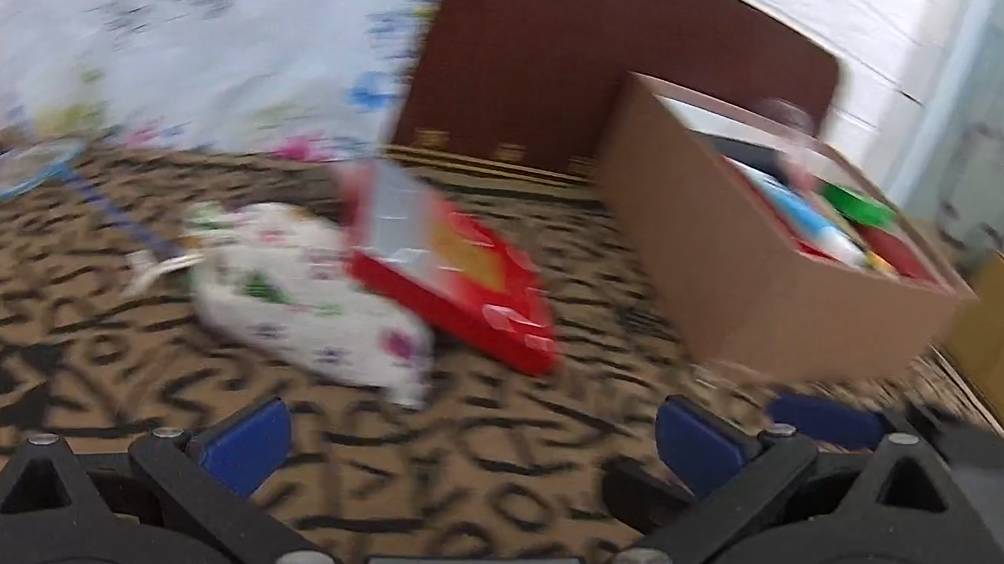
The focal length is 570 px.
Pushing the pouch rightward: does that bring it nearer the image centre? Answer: yes
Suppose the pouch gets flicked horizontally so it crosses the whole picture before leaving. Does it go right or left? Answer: right
